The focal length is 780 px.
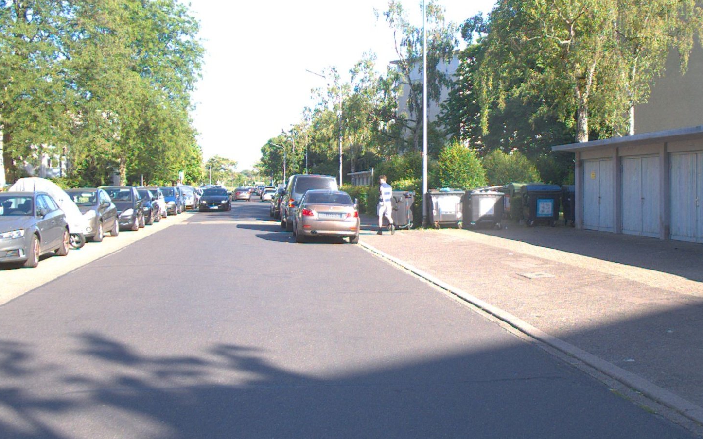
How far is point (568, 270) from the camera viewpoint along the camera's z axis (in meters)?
14.2

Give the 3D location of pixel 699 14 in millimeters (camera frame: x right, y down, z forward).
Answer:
(13030, -7324, 28542)

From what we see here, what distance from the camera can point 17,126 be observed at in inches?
1582

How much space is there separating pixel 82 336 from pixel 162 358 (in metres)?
1.44

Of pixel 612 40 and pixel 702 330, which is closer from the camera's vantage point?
pixel 702 330

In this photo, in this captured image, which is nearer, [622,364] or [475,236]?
[622,364]

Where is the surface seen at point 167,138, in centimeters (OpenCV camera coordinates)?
(-1859, -787, 8020)

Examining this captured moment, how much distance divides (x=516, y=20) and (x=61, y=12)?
27.4 metres

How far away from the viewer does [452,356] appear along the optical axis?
24.6 feet

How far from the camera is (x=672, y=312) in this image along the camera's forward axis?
31.2ft

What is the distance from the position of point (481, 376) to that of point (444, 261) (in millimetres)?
10144

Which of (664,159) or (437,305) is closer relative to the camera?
(437,305)

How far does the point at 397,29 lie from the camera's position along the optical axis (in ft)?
169

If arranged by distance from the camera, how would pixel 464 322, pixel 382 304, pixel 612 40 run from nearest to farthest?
pixel 464 322 → pixel 382 304 → pixel 612 40

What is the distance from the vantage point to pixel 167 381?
6.47 meters

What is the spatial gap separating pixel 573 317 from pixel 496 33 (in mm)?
20844

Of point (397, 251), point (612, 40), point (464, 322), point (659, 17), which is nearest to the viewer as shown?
point (464, 322)

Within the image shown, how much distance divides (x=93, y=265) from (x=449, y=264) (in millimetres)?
7210

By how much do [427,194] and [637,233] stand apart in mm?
7407

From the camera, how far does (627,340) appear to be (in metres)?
8.13

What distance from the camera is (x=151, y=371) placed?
6.72m

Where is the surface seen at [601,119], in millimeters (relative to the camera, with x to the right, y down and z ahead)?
(9535, -3624, 29429)

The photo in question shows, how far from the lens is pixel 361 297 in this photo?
447 inches
